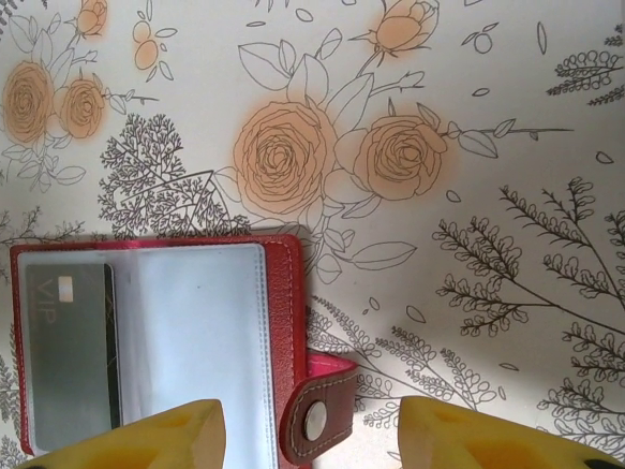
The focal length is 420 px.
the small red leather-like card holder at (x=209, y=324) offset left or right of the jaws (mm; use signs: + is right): -37
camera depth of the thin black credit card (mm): 181
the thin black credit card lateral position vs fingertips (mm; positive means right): -103
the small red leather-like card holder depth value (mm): 157
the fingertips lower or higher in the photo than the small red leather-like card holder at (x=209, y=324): lower
